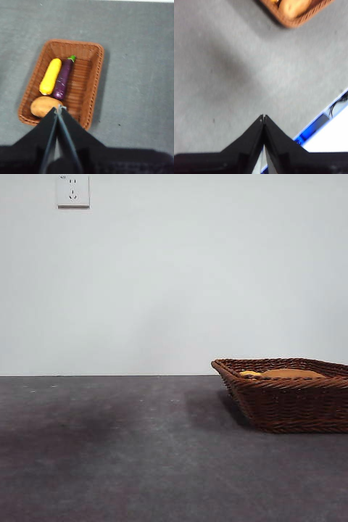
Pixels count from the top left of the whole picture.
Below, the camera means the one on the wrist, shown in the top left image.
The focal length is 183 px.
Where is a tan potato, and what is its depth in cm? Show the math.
Pixel: (45, 106)
Edge pixels: (31, 113), (54, 98)
Span in pixels = √((54 − 31)² + (113 − 98)²) = 27 px
True span ≈ 7.1 cm
Distance from the camera = focal length × true span / span in pixels = 183 × 7.1 / 27 = 48.1 cm
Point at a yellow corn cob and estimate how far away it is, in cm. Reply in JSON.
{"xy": [50, 76], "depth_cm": 53.5}
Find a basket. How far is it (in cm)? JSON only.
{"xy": [89, 76], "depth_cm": 56.8}
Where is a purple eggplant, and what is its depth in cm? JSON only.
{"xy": [63, 80], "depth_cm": 52.8}
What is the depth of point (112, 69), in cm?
58.7
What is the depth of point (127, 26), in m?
0.676
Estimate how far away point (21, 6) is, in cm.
80.1
